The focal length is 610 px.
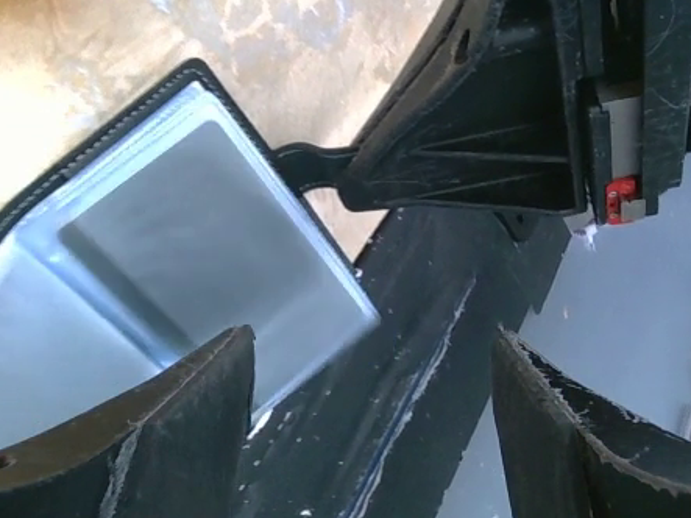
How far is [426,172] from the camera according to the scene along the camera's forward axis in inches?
7.55

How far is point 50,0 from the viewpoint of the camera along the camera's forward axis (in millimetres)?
181

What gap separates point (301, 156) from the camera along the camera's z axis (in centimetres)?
21.2

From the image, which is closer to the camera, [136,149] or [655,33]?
[655,33]

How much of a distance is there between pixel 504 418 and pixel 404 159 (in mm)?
91

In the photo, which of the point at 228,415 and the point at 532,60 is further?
the point at 532,60

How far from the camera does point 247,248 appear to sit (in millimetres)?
202

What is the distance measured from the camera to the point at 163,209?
0.185 meters

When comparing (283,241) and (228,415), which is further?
(283,241)

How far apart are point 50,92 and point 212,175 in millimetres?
50

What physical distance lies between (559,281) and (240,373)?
0.276m

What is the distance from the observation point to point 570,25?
0.417ft

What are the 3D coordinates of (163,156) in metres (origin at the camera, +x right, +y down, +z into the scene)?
(-0.053, -0.030, 0.183)

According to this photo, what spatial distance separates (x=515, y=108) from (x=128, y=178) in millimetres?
111

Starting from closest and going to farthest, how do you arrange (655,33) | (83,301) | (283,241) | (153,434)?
(153,434), (655,33), (83,301), (283,241)

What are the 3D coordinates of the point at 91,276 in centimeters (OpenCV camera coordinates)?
(-7.1, 0.5, 17.7)

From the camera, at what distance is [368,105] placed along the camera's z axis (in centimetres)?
26.8

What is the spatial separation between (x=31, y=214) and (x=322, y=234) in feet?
0.345

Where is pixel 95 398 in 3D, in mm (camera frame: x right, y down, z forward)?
(-69, 39, 177)

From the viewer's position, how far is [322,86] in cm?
24.9

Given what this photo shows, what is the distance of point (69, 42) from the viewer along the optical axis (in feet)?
0.603

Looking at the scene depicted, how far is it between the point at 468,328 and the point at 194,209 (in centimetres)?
16.4

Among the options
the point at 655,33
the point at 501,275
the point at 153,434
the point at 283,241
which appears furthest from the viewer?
the point at 501,275
